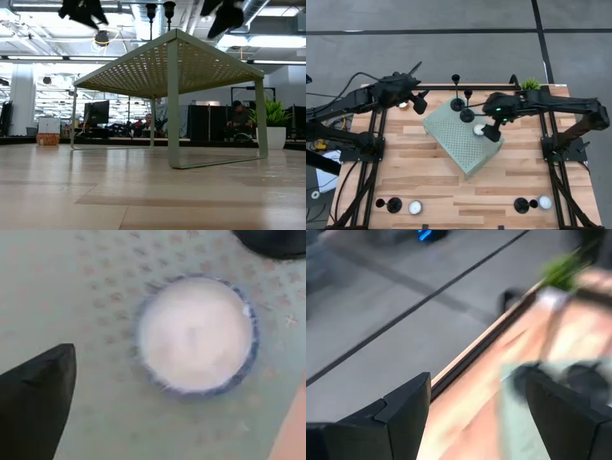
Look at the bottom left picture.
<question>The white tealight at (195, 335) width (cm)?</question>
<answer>5.9 cm.</answer>
